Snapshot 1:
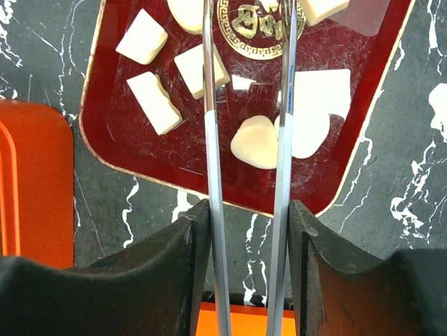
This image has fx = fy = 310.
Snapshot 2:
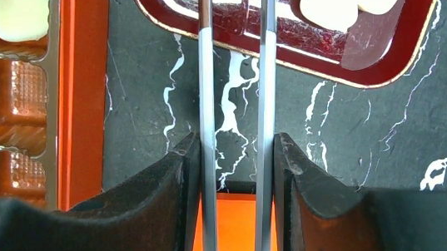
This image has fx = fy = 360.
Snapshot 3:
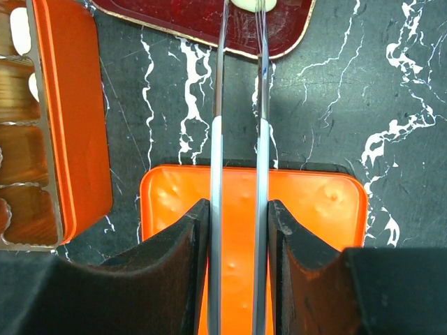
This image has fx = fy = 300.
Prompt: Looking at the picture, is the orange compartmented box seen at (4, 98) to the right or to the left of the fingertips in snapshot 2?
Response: left

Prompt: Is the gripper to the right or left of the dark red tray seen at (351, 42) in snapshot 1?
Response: left

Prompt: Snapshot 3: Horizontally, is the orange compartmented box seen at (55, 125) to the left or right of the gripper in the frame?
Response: left

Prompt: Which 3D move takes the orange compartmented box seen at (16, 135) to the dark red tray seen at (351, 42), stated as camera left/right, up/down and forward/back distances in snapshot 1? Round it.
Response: right by 7 in / up by 2 in / forward by 1 in

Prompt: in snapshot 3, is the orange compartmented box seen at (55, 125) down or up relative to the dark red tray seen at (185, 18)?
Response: down

